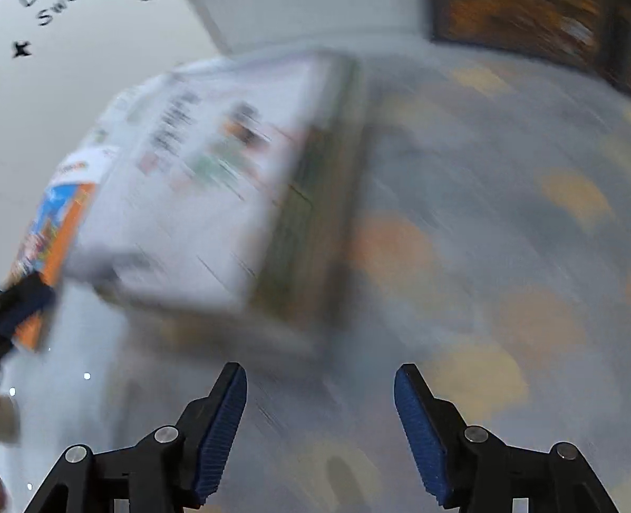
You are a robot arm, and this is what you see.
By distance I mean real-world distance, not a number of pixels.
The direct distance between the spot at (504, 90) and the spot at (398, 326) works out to 9 inches.
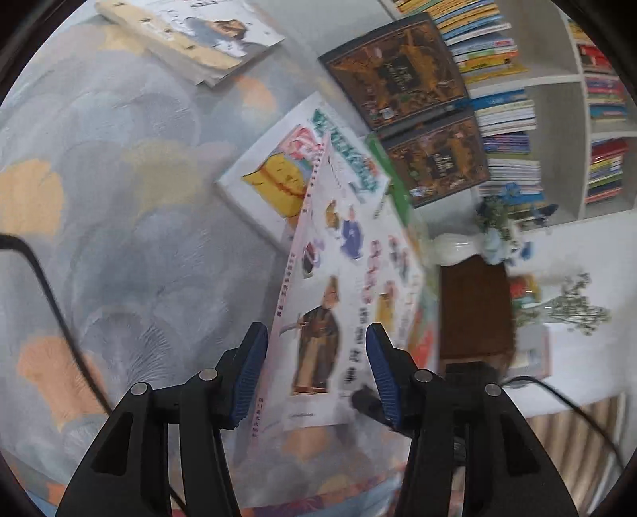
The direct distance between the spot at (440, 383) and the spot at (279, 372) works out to 5 inches.
